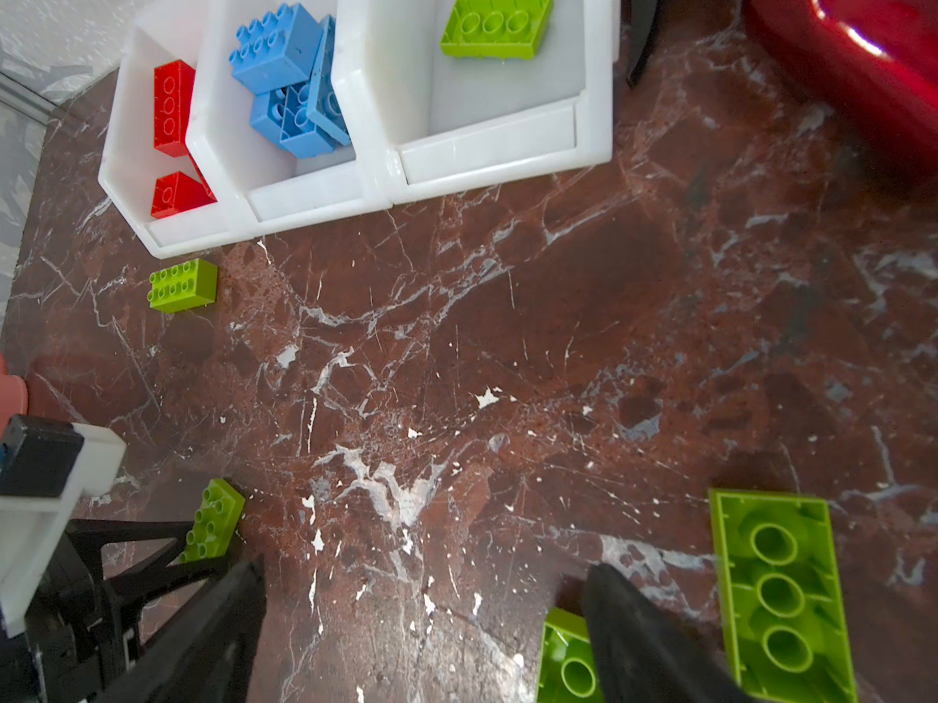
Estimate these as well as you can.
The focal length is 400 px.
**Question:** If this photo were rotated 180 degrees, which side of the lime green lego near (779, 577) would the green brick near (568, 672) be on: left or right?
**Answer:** right

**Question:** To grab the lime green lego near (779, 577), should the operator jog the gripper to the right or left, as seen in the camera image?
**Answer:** right

